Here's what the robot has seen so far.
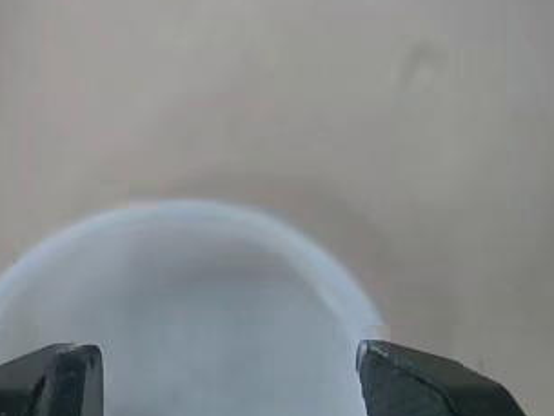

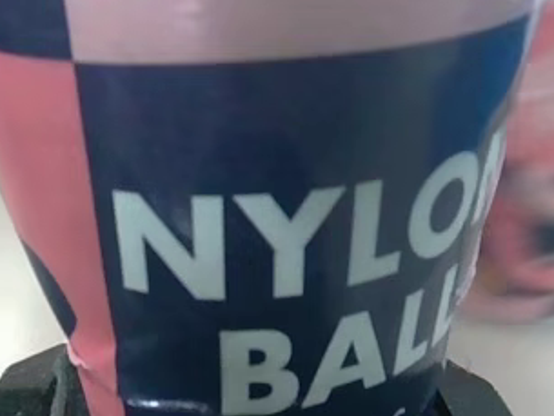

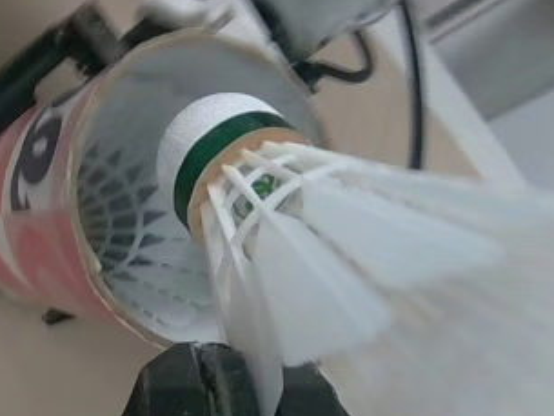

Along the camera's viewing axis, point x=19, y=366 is 9.4 inches out.
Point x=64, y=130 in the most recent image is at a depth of 5.8 inches.
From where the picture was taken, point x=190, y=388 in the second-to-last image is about 2.1 inches away.
